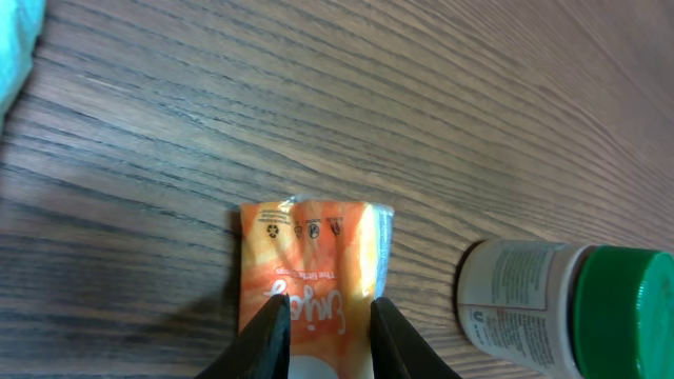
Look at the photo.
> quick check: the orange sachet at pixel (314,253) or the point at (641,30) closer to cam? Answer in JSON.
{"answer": "orange sachet at pixel (314,253)"}
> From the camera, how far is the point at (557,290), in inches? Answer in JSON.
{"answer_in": 5.9}
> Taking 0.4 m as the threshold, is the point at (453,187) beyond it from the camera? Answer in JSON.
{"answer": false}
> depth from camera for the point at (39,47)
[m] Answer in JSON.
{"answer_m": 0.104}
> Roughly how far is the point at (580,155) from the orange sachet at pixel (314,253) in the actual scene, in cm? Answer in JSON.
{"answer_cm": 30.0}
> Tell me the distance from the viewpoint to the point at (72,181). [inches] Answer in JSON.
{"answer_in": 4.2}
